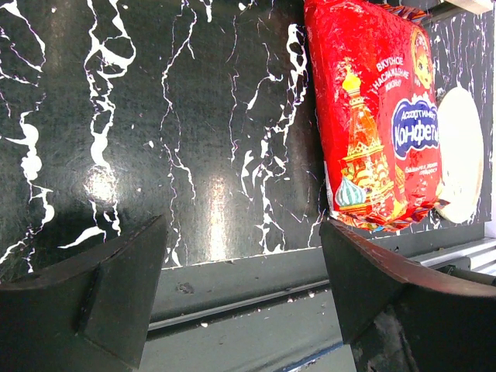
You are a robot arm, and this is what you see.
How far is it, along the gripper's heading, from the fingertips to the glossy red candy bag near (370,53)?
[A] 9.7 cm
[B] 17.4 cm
[B]
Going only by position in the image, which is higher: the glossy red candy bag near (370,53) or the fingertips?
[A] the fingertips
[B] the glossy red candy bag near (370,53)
[B]
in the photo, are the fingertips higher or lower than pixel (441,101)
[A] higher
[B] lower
[B]
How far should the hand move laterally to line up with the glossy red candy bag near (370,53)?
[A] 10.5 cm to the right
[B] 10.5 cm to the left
[A]
